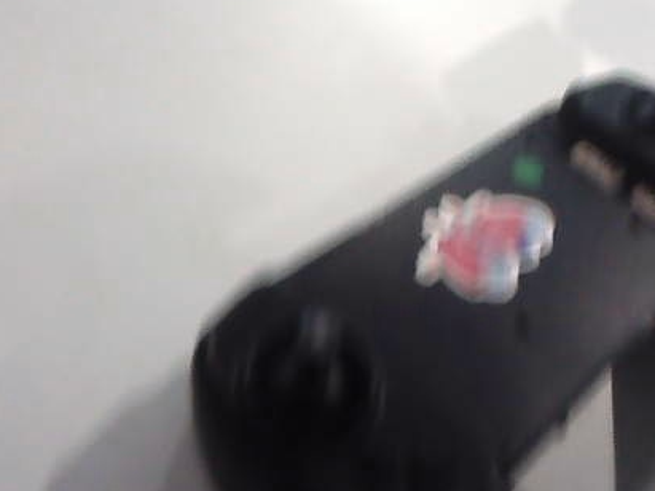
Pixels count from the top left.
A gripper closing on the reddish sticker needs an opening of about 40 millimeters.
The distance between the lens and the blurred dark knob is 164 millimeters.
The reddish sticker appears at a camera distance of 219 millimeters.
